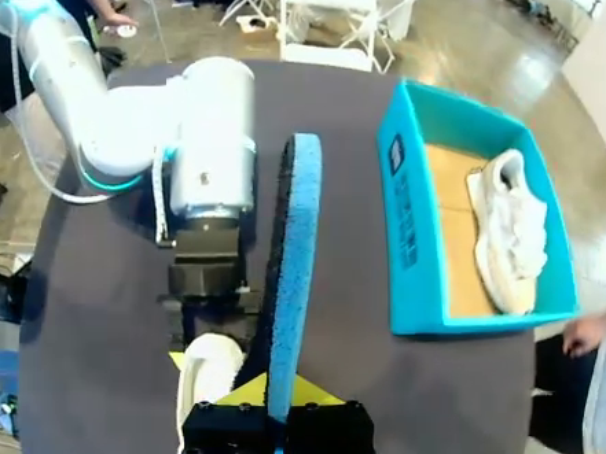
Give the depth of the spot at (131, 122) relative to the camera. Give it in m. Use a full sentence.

In this image, the depth of the spot at (131, 122) is roughly 0.249 metres.

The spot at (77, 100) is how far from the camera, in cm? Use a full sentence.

The spot at (77, 100) appears at a camera distance of 25.6 centimetres.

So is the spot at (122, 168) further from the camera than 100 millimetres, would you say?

Yes.

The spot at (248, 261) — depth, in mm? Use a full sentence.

In this image, the depth of the spot at (248, 261) is roughly 408 millimetres.

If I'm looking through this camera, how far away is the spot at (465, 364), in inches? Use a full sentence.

Looking through the camera, the spot at (465, 364) is about 14.7 inches away.

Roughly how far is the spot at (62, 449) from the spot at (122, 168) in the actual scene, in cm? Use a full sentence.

The direct distance between the spot at (62, 449) and the spot at (122, 168) works out to 46.7 centimetres.

